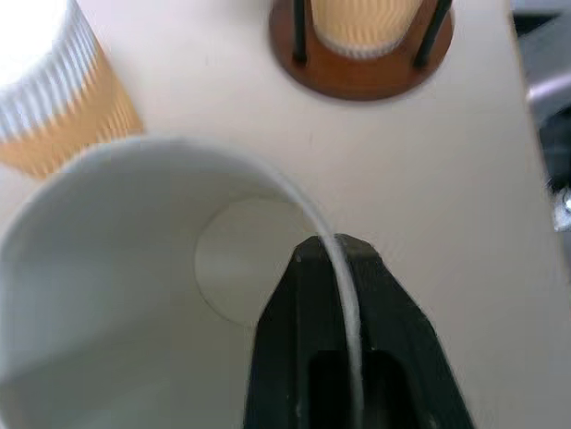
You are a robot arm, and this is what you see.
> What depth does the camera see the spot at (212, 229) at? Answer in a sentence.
The depth is 14.5 centimetres.
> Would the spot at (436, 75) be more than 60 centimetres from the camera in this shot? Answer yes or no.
no
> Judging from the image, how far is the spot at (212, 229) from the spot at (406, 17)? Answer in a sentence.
They're about 15.7 centimetres apart.
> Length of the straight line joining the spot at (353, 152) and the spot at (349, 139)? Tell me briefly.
~0.9 centimetres
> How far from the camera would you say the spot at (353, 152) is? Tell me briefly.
Somewhere near 20.9 centimetres.
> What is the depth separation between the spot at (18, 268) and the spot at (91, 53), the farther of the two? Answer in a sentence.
That's about 6.2 centimetres.
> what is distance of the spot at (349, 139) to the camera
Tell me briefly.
Roughly 21.1 centimetres from the viewpoint.
